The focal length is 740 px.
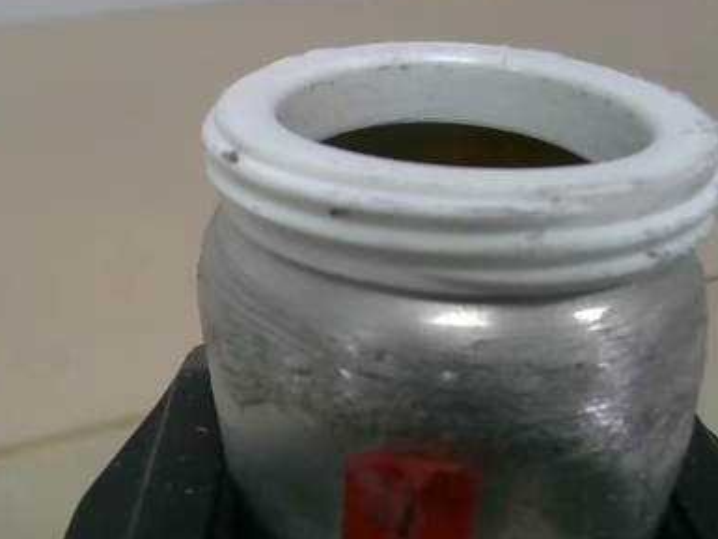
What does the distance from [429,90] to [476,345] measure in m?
0.028

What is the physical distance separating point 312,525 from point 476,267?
2.5 centimetres

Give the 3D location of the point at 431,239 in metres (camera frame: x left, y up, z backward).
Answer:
(-0.005, 0.002, -0.051)

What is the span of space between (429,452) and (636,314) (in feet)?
0.060

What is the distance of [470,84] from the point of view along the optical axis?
70 mm

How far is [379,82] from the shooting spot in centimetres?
6.9

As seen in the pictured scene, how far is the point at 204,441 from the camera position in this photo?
0.066 m

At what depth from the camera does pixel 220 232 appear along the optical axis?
0.060 metres

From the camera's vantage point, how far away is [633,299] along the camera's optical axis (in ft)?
0.180

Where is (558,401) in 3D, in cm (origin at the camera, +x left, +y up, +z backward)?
(-1.4, -1.0, -5.3)

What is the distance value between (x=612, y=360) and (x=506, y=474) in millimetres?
11

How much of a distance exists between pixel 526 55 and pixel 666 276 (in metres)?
0.026

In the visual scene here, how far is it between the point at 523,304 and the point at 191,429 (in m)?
0.033

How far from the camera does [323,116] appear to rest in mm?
67

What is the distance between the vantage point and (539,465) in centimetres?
5.4

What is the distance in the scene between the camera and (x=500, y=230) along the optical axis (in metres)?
0.051

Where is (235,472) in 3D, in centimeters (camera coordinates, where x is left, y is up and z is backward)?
(1.1, -1.8, -6.3)

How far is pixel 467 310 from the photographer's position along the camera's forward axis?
0.173ft
